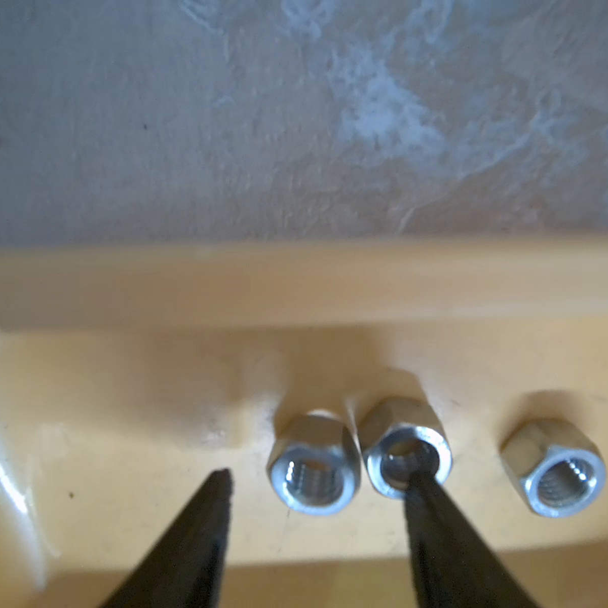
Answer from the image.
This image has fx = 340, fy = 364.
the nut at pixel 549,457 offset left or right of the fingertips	Right by 6.2 centimeters.
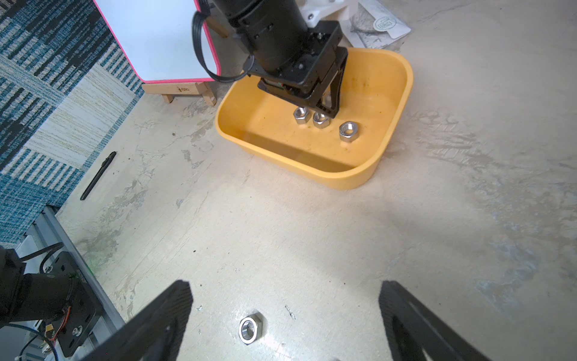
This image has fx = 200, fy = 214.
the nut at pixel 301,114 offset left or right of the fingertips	Right by 2.3 centimeters.
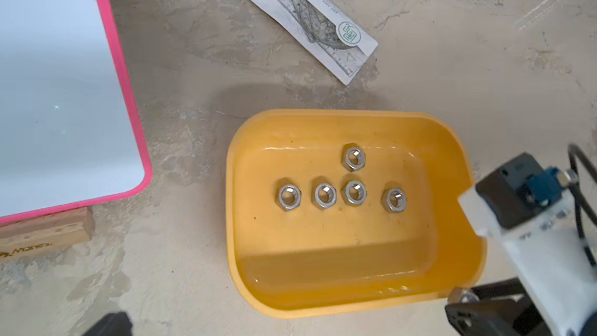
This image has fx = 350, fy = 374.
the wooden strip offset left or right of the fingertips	Left by 19.5 centimeters.
